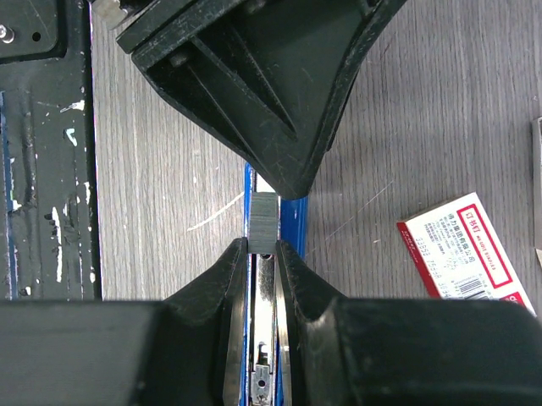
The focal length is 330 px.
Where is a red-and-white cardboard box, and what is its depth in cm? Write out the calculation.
Position in the image: (461, 261)
Endpoints: (426, 287), (503, 249)
Size in the image = √((503 − 426)² + (287 − 249)²) = 86 px
True size ≈ 4.1 cm
Depth = focal length × true size / size in the image = 330 × 4.1 / 86 = 15.7 cm
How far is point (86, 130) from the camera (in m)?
0.22
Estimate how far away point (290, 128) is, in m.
0.11
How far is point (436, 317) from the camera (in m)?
0.03
